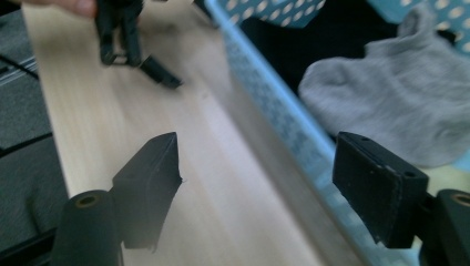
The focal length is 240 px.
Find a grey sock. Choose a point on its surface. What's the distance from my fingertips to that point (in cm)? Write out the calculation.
Where the fingertips would meet: pixel (253, 146), depth ≈ 11.2 cm
Grey sock: pixel (399, 104), depth ≈ 20.3 cm
Forward = object depth - fingertip depth = 20.3 - 11.2 = 9.1 cm
Right of the fingertips ≈ 13.1 cm
Down from the fingertips ≈ -3.0 cm
Straight-line distance = sqrt(forward^2 + right^2 + down^2) = sqrt(9.1^2 + 13.1^2 + (-3.0)^2) = 16.2 cm
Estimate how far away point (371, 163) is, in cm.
7.6
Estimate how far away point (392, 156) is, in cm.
7.6
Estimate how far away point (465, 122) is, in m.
0.182
